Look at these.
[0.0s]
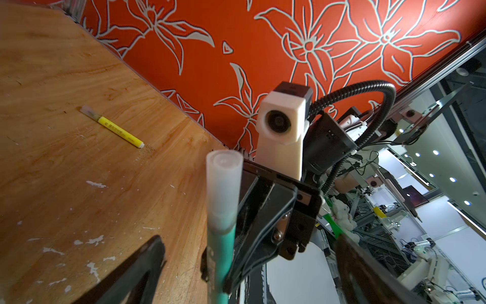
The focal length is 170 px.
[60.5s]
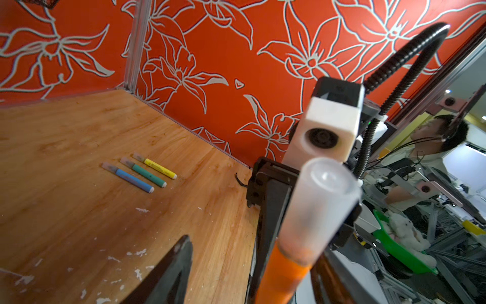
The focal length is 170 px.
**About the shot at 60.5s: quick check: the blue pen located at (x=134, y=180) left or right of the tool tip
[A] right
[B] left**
[B] left

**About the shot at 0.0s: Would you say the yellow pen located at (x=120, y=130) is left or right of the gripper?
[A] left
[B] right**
[A] left

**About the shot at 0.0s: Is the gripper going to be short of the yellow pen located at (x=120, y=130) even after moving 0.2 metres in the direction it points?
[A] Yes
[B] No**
[A] Yes

